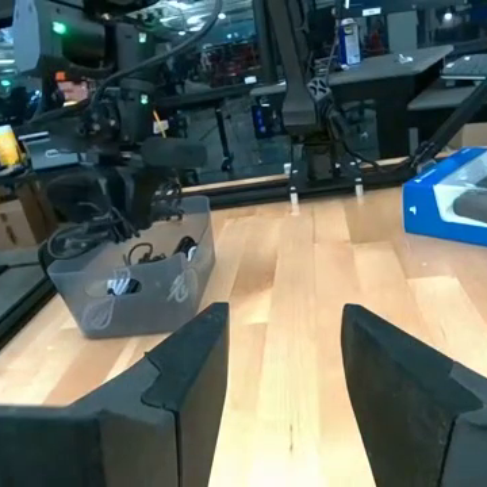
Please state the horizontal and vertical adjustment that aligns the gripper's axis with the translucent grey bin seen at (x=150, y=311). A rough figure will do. left 4 inches, down 6 inches
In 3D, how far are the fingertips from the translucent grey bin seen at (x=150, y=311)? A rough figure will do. roughly 13 inches
